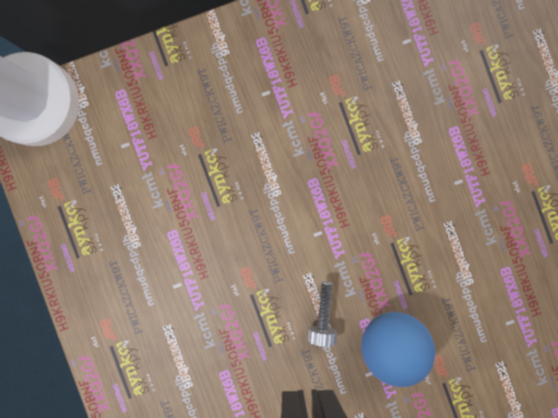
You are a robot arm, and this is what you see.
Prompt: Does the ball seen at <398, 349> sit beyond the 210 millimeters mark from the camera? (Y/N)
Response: Y.

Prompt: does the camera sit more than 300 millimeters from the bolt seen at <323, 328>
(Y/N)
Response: Y.

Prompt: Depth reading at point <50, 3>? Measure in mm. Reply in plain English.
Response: Seen from the camera, point <50, 3> lies at a depth of 486 millimeters.

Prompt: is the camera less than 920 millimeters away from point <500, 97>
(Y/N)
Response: Y.

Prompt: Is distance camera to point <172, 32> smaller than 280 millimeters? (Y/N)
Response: N.

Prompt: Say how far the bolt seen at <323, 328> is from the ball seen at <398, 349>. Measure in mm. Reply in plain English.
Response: Straight-line distance, the bolt seen at <323, 328> to the ball seen at <398, 349>: 74 millimeters.

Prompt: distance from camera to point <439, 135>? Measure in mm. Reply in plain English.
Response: By my estimate, point <439, 135> is 393 millimeters from the camera.

